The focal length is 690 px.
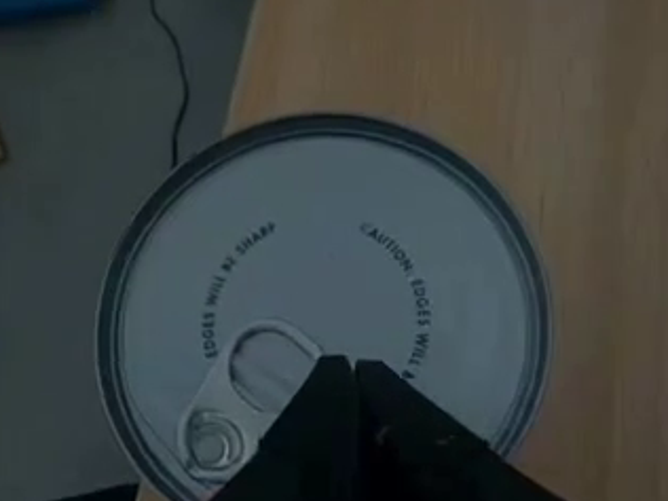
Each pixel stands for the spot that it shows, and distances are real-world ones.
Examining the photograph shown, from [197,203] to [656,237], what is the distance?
9.7cm

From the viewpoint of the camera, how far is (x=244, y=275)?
12.1 cm

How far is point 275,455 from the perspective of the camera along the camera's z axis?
2.77 inches

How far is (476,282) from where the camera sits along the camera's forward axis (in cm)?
12.1

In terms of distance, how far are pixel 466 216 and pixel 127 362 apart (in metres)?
0.065

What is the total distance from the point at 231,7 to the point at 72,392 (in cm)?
82.7

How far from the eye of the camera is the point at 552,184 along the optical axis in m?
0.155

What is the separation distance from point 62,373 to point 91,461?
169 mm

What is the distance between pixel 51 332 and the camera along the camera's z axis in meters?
1.217

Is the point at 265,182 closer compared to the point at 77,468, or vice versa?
the point at 265,182

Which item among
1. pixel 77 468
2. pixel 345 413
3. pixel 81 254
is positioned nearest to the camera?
pixel 345 413

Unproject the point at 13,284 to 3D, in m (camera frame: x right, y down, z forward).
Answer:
(-0.604, 0.064, 1.258)

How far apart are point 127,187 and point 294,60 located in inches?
47.24

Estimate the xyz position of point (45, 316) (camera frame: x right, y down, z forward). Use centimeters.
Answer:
(-53.1, 12.0, 122.9)

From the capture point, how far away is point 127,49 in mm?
1413

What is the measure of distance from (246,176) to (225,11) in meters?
1.392

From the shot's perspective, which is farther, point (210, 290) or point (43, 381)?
point (43, 381)

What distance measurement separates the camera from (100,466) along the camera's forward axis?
3.687ft

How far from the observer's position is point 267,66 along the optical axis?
0.170 m

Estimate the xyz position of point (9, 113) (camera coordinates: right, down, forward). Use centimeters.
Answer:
(-67.2, -28.4, 139.2)

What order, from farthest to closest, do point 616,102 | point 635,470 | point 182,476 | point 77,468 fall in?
1. point 77,468
2. point 616,102
3. point 635,470
4. point 182,476

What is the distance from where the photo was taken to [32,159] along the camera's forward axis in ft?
4.426

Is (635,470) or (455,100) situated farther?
(455,100)
